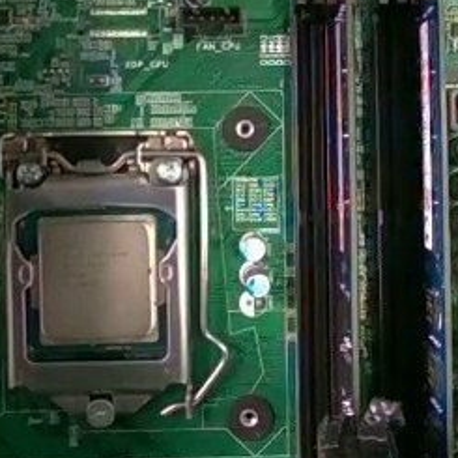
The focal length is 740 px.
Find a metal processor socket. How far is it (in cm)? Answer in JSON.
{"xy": [98, 283], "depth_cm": 18.8}
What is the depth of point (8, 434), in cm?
19.1
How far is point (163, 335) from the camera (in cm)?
18.9
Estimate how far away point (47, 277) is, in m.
0.187
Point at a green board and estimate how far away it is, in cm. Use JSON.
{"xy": [258, 58], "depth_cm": 19.6}
